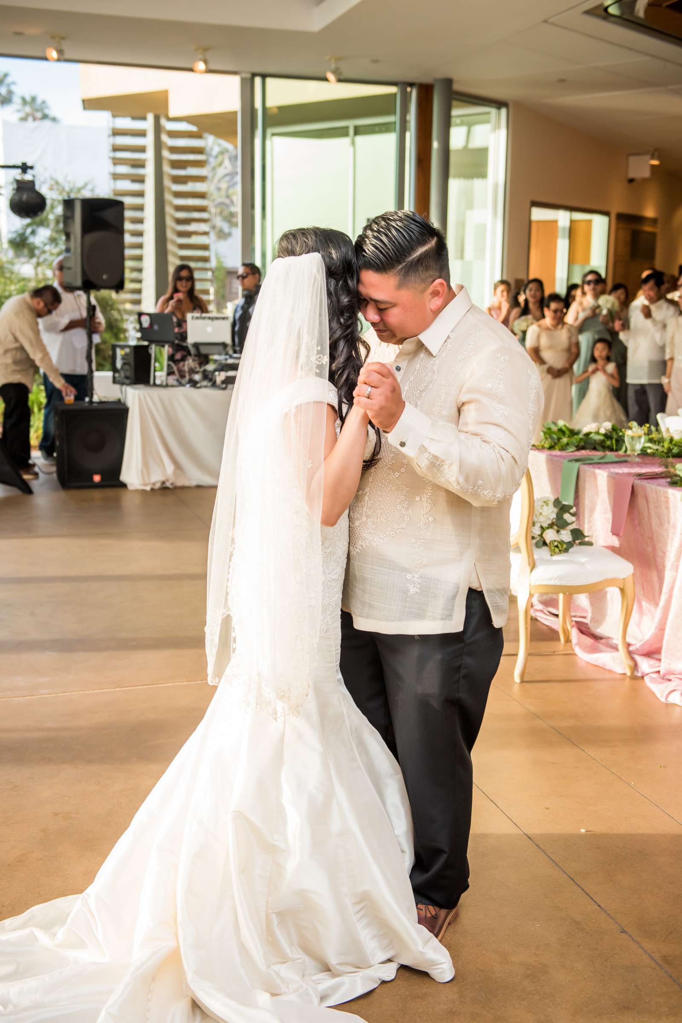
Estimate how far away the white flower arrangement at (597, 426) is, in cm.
476.6
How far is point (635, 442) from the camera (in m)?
4.211
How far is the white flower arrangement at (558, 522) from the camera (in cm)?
383.2
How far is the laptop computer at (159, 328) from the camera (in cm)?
785.2
